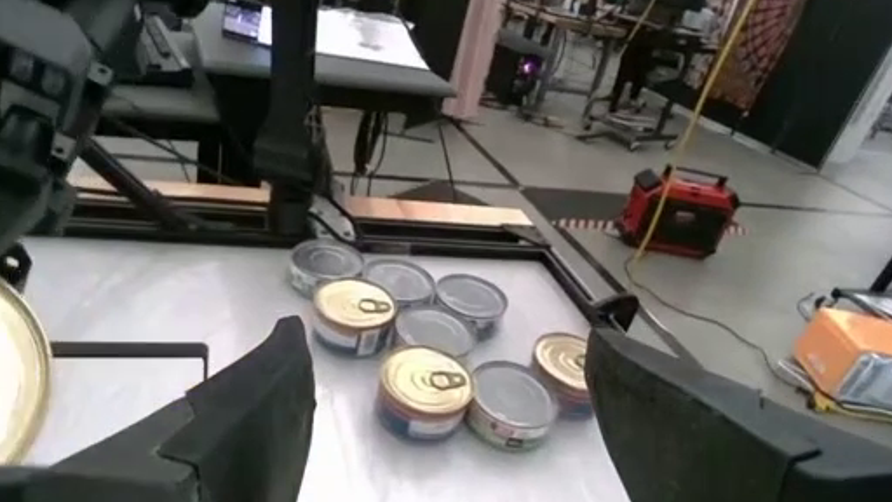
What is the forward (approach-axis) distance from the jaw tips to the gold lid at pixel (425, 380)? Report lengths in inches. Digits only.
13.2
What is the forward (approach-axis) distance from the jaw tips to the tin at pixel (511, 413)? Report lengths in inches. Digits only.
12.6
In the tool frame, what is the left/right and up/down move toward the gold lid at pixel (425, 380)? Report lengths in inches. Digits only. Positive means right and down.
0.3, 9.0
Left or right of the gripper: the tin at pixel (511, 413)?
right
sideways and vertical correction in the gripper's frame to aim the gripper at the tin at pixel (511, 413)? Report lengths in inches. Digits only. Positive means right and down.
3.3, 10.0
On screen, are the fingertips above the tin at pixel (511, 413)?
yes
